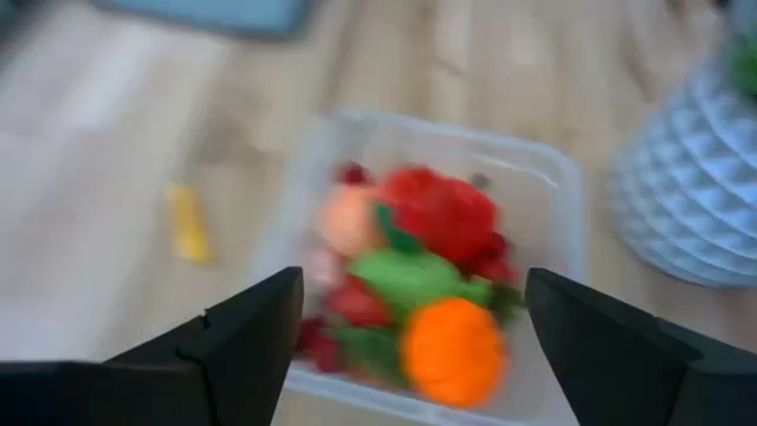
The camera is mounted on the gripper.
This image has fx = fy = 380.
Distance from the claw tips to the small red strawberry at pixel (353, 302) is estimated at 114 millimetres.
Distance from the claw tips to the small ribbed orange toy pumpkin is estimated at 87 millimetres.
